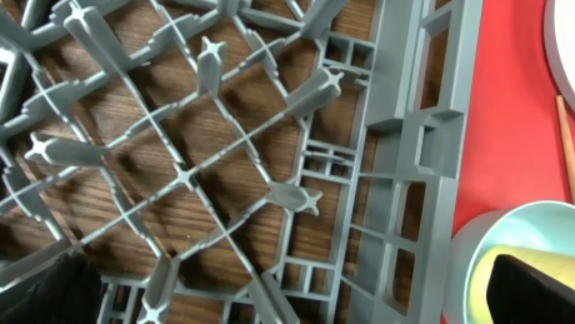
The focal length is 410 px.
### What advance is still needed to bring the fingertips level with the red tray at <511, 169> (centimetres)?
18.2

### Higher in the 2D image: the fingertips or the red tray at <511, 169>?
the red tray at <511, 169>

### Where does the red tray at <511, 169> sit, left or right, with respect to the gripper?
right

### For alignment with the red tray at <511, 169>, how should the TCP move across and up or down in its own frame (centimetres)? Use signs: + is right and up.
(15.8, -8.1)

